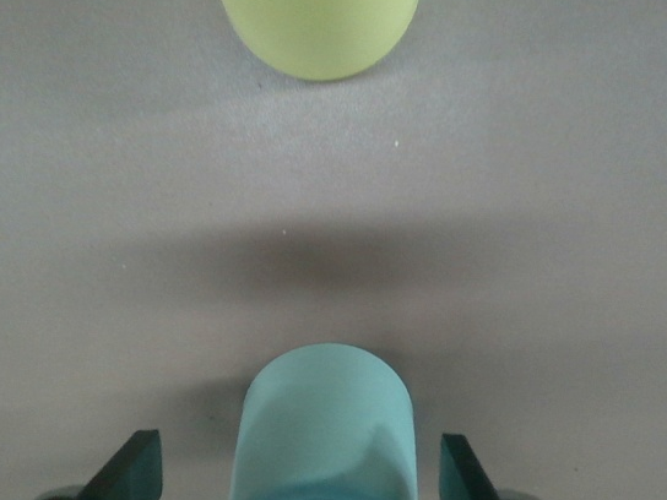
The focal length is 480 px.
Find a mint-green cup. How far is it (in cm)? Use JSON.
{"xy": [324, 490], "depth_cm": 12.5}
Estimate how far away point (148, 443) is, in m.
0.140
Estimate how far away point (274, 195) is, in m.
0.191
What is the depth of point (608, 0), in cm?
17.5
